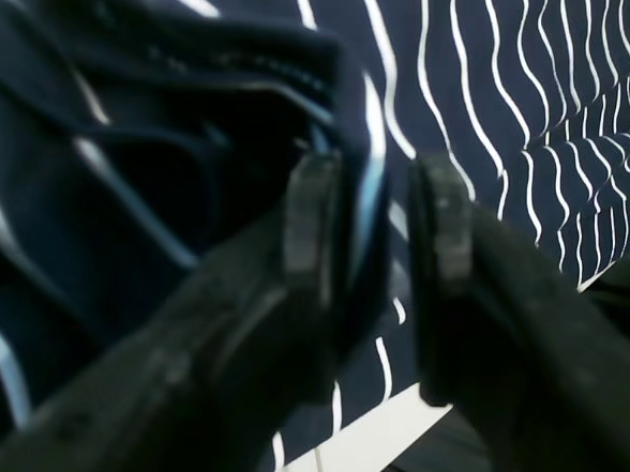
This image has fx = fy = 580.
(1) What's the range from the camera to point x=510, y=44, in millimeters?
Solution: 258 mm
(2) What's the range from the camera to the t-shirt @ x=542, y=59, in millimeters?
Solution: 278 mm
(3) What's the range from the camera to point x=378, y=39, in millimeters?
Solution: 197 mm
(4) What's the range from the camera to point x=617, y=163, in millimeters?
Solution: 342 mm
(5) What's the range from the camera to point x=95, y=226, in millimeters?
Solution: 127 mm
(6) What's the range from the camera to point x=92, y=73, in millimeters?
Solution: 128 mm
